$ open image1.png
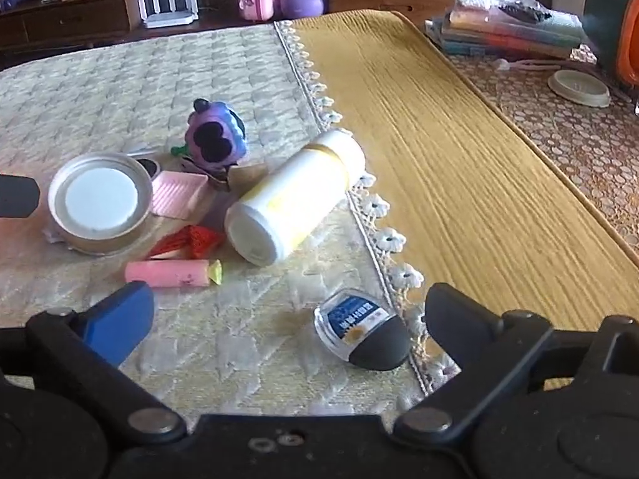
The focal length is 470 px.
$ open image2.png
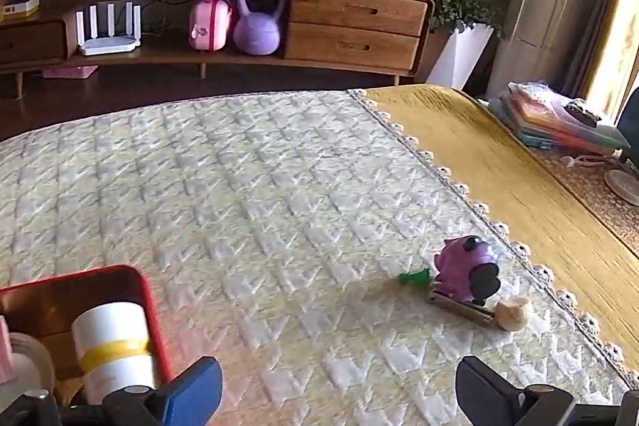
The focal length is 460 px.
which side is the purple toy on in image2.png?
Right.
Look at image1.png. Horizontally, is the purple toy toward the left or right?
Left.
